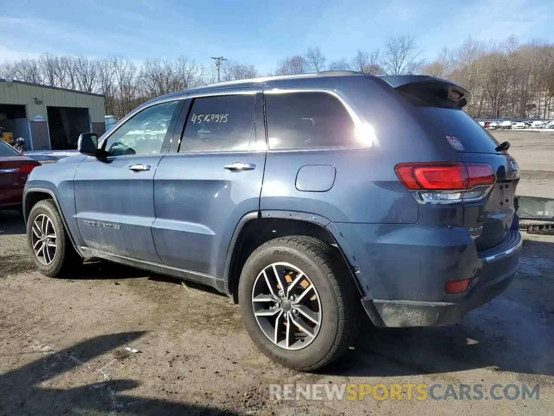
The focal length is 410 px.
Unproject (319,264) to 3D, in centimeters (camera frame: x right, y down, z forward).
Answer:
(26, 35, 253)

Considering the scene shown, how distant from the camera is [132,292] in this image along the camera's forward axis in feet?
13.5

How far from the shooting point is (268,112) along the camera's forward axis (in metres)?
3.00

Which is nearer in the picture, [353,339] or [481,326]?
[353,339]

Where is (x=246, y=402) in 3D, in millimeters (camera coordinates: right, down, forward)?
(-179, 1141, 2418)

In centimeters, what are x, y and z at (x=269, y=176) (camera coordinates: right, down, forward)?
(-5, -21, 275)

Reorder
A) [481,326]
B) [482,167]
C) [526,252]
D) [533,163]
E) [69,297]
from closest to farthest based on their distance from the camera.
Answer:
[482,167] < [481,326] < [69,297] < [526,252] < [533,163]

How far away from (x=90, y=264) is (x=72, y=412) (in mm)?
2987

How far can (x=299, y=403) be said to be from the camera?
2.41m

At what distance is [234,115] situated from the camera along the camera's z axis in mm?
3197

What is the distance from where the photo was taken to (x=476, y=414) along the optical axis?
2.31 m

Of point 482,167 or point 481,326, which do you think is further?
point 481,326

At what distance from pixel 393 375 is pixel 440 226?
1098mm

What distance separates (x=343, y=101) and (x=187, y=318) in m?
2.20

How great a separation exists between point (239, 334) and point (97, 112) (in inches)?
1528

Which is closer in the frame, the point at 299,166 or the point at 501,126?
the point at 299,166

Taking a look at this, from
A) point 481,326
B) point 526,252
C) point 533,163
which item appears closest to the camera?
point 481,326

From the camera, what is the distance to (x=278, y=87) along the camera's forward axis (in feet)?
9.81

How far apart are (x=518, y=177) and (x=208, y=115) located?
2.41 m

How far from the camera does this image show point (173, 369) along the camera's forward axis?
109 inches

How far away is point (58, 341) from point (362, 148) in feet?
8.74

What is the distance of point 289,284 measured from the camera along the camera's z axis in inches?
107

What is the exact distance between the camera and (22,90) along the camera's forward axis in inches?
1214
